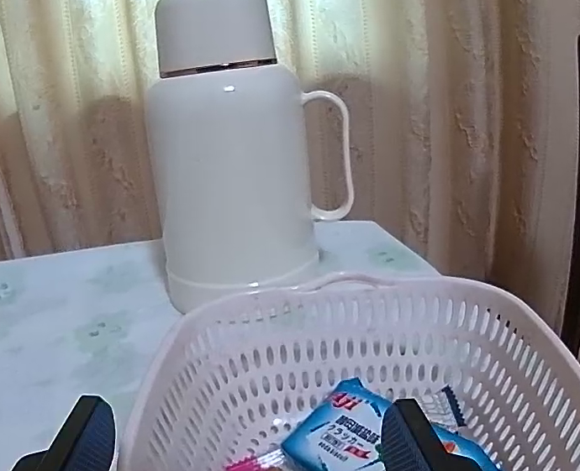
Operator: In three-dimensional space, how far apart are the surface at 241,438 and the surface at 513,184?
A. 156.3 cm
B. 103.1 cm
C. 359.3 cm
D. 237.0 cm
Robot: B
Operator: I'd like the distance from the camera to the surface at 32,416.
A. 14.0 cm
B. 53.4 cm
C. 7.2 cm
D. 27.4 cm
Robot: D
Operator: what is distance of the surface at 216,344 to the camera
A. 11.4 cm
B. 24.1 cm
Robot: B
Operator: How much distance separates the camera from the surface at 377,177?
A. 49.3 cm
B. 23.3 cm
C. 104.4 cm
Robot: C
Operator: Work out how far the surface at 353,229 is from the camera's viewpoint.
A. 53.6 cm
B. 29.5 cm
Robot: A
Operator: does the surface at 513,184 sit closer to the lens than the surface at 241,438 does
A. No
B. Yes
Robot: A
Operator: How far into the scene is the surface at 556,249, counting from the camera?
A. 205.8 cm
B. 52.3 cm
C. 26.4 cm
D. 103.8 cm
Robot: D
